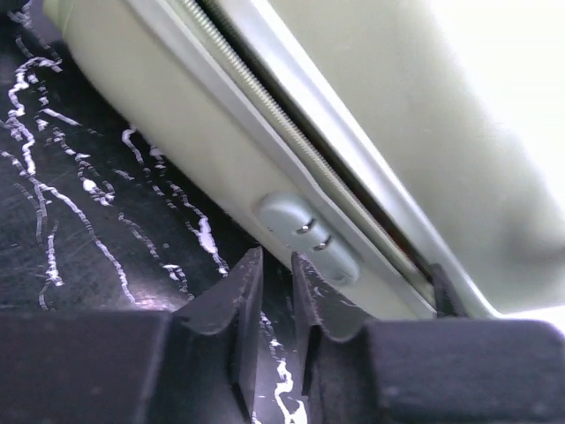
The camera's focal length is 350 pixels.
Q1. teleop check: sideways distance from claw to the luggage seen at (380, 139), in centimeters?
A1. 5.0 centimeters to the right

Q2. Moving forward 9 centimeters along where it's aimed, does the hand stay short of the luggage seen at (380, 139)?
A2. no

